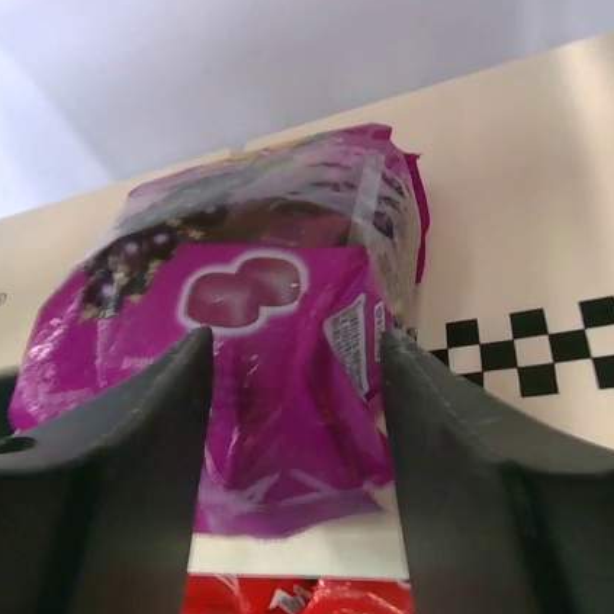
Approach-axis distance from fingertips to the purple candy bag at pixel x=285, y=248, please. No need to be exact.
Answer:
3 cm
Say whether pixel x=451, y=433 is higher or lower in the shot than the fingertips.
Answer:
lower
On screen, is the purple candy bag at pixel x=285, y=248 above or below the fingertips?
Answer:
above
